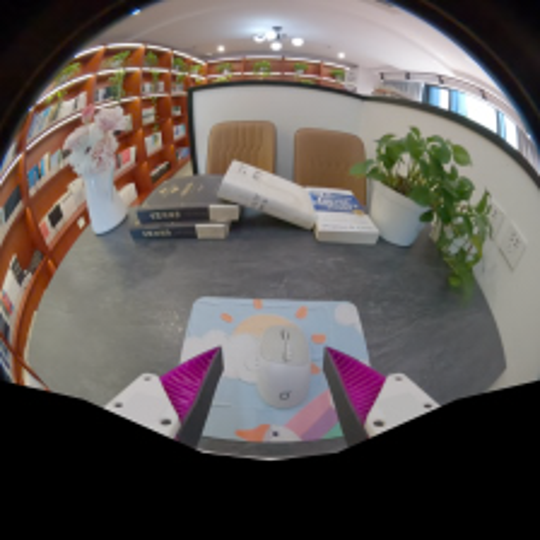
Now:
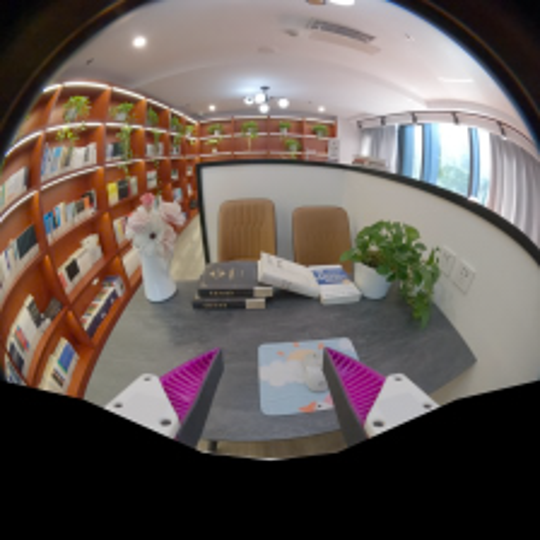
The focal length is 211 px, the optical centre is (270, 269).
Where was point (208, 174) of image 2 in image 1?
[200, 98]
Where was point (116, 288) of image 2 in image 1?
hidden
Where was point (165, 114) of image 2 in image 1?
[166, 56]
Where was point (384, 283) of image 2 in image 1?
[415, 222]
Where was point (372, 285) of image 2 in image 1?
[396, 223]
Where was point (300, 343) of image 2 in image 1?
[265, 302]
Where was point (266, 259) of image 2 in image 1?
[237, 168]
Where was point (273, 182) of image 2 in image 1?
[276, 104]
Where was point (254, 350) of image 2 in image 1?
[187, 306]
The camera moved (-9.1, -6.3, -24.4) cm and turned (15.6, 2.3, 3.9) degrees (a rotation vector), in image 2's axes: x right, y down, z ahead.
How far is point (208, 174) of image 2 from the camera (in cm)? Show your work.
Match in image 1: (200, 98)
Lens distortion: too large to triangulate
Depth ≈ 143.0 cm
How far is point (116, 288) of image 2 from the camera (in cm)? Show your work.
Match in image 1: hidden, so can't triangulate
Depth ≈ 168.4 cm
